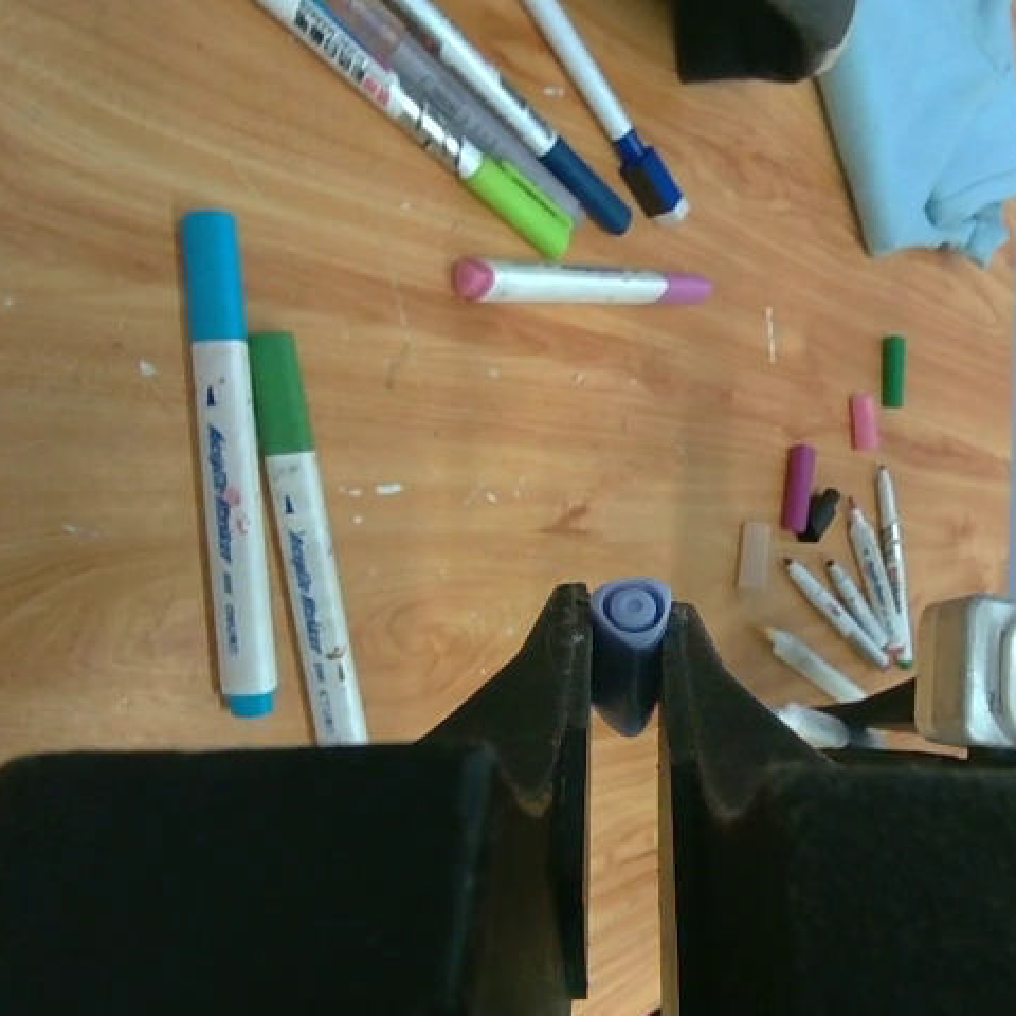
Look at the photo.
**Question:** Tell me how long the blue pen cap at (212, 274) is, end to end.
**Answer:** About 3 centimeters

